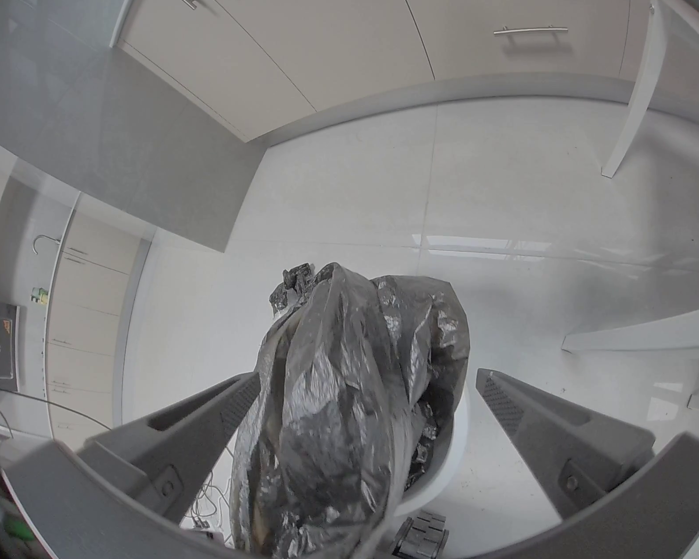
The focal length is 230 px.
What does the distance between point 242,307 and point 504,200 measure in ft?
2.593

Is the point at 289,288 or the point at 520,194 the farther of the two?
the point at 289,288

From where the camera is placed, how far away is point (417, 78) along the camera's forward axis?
421mm

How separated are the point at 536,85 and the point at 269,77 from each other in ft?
2.407

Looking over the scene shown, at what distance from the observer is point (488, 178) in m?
0.413

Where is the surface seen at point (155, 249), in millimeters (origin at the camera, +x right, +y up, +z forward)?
(-1629, 218, 1571)

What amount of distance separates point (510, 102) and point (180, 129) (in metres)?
1.054

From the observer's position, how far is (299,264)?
0.629 meters

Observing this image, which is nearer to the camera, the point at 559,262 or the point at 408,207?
the point at 559,262

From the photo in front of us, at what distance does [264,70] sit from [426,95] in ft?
1.537

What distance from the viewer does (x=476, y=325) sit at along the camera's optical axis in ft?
1.233

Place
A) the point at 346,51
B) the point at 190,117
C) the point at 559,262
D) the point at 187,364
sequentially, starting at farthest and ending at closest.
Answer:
the point at 187,364 → the point at 190,117 → the point at 346,51 → the point at 559,262

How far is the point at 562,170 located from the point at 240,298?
0.956 metres

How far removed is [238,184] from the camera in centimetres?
86.1

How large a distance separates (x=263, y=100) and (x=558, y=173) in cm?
84.8

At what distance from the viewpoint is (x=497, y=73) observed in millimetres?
332

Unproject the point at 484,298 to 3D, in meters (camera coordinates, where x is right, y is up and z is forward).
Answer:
(0.244, -0.038, 0.378)

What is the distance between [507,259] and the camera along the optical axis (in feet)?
1.207

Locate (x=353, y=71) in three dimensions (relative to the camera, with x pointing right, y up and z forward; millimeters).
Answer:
(2, 522, 442)

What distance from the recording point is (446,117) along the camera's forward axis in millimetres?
499

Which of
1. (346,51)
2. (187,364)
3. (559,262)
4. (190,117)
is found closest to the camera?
(559,262)

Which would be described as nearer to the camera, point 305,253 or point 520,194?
point 520,194

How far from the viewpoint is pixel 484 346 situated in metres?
0.360
